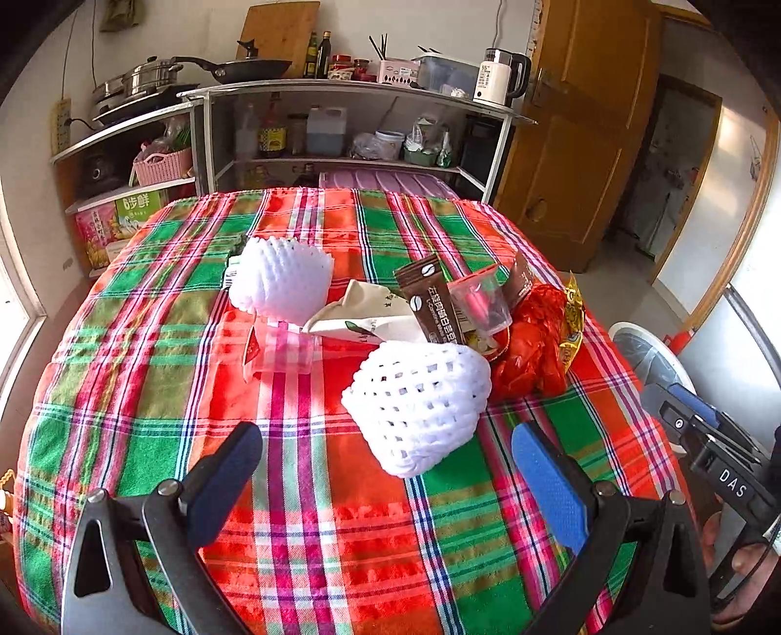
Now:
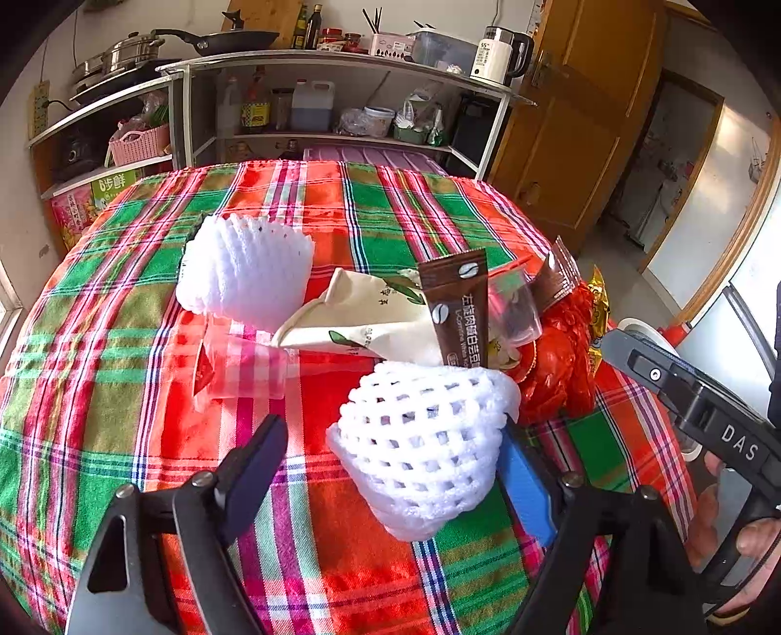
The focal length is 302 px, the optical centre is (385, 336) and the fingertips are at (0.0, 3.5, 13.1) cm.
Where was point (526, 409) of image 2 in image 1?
[500, 384]
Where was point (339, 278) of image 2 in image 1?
[353, 287]
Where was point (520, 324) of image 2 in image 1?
[495, 319]
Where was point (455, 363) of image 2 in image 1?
[436, 341]
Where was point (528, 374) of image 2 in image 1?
[500, 355]
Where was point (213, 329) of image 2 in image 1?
[257, 322]
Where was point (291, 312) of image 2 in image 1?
[317, 310]
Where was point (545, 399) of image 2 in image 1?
[515, 376]
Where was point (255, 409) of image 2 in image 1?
[286, 381]
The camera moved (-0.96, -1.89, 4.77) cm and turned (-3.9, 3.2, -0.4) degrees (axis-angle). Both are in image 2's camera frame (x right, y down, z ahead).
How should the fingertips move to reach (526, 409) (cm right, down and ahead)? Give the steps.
In image 1: (500, 384)
Lens distortion: too large to triangulate
Estimated depth ≈ 13.6 cm
Right of the camera ≈ 7.1 cm
Down from the camera ≈ 3.6 cm
Offset = (right, down, depth) - fingertips = (7.1, 3.6, 13.6) - (0.0, 3.5, 13.1) = (7.1, 0.1, 0.5) cm
Between the fingers? no
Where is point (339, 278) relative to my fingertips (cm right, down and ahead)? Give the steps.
In image 1: (353, 287)
Lens distortion: small
Corrected for the turn = (353, 287) rotated by (3.9, -3.2, 0.4) degrees = (336, 265)
Shift in y = 265 - 278 = -13 px
Pixels from centre = 265 - 336 = -71 px
Depth = (focal length · move down - pixels from centre · move ahead) / shift = (302 · (-1.89) - (-71) · 4.77) / (-13) = (-570.78 - (-338.67)) / (-13) = -232.11 / (-13) = 17.9 cm
Right of the camera = (x - centre x) · depth / focal length = (339 - 385) · 17.9 / 302 = -2.7 cm
Down from the camera = (y - centre y) · depth / focal length = (278 - 336) · 17.9 / 302 = -3.4 cm
Offset = (right, down, depth) - fingertips = (-2.7, -3.4, 17.9) - (0.0, 3.5, 13.1) = (-2.7, -6.9, 4.8) cm
Between the fingers? no
